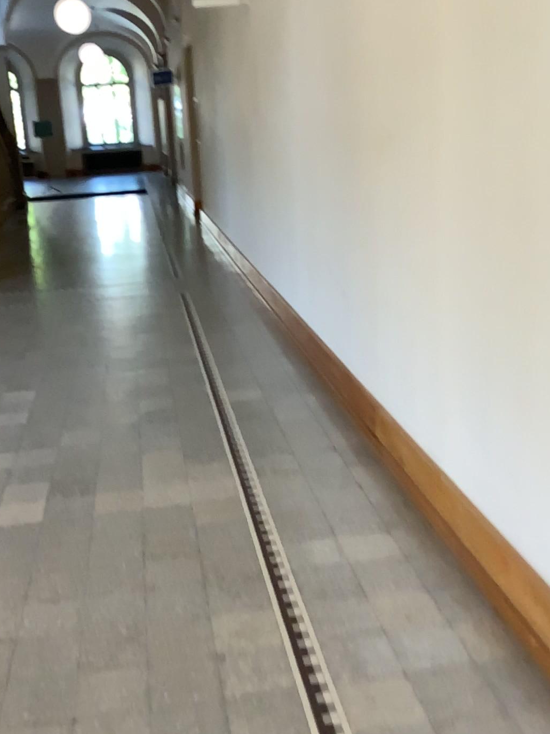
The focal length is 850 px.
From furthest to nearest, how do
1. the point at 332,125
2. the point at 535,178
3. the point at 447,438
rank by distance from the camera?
the point at 332,125 > the point at 447,438 > the point at 535,178

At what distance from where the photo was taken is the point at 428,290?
307cm

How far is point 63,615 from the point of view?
2.71 metres

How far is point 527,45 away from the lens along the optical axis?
2.11m

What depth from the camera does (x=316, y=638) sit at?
2528 mm

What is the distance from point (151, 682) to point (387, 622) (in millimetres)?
715

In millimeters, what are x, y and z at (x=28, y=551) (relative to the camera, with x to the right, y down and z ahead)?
(-903, 669, 3101)

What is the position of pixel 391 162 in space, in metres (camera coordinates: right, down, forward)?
(0.46, -0.80, 3.30)

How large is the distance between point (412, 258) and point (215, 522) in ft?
4.08

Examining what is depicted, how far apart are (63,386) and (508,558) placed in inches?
120

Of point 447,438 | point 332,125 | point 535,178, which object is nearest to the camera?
point 535,178

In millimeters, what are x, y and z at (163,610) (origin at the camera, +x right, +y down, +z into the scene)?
(-351, 765, 2711)

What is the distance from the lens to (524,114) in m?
2.18

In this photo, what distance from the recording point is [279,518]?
3.26 m

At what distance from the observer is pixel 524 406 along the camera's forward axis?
94.6 inches

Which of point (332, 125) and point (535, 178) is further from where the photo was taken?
point (332, 125)

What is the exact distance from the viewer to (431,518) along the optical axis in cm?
313

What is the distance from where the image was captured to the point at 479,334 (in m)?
2.64

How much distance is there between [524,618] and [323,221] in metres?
2.57

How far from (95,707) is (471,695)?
982 mm

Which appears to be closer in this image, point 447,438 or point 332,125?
point 447,438

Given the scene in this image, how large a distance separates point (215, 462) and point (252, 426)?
1.40 ft
